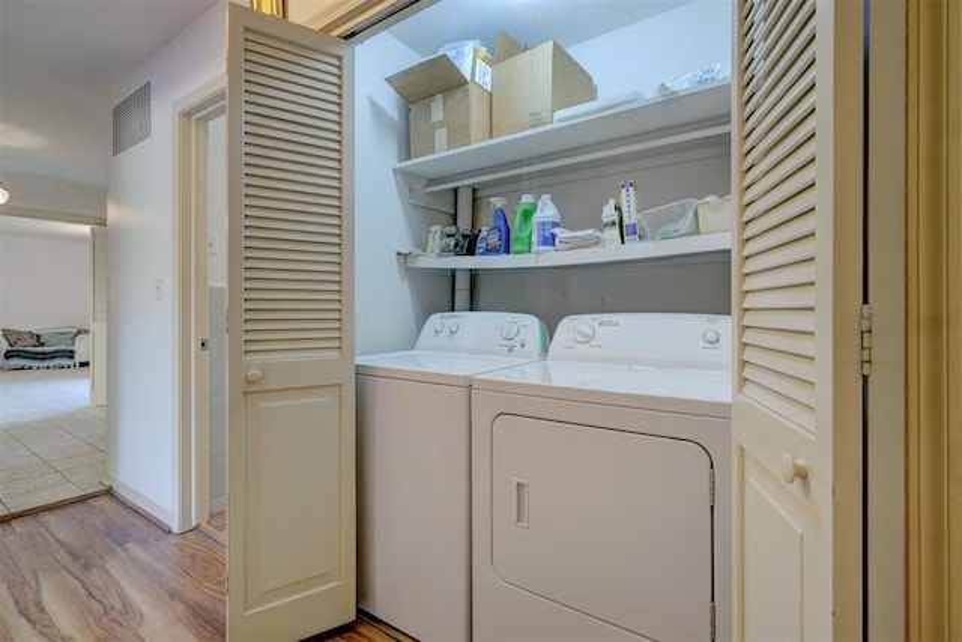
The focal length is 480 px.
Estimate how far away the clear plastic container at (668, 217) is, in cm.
164.3
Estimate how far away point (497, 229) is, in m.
2.09
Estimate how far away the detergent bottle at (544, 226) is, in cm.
192.5
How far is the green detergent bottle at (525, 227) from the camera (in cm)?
204.7
